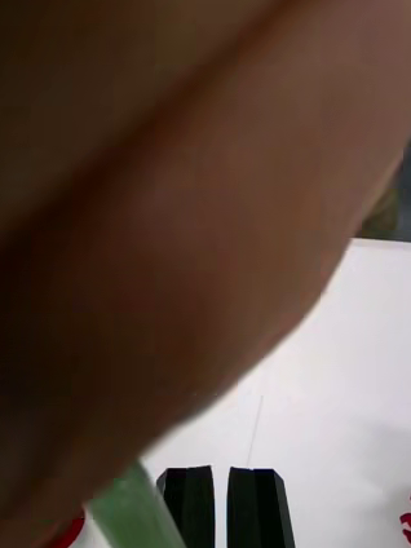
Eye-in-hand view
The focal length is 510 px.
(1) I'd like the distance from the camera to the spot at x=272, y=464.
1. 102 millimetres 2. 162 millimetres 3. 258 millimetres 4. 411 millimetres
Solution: 4. 411 millimetres
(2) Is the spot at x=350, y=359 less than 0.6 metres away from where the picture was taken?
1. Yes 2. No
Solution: 1. Yes
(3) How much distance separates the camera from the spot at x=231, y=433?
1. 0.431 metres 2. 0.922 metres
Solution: 1. 0.431 metres
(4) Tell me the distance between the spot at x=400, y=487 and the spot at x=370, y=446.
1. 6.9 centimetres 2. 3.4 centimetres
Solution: 2. 3.4 centimetres
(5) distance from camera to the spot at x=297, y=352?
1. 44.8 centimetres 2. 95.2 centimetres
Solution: 1. 44.8 centimetres
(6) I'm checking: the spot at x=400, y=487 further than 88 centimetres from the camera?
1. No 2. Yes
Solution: 1. No
